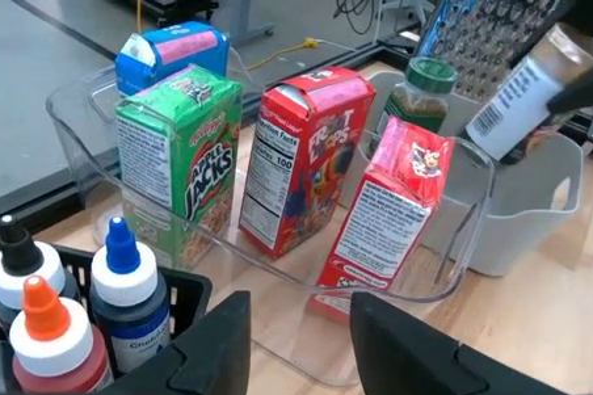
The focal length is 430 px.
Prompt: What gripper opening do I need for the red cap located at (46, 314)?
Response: Probably around 1.2 cm.

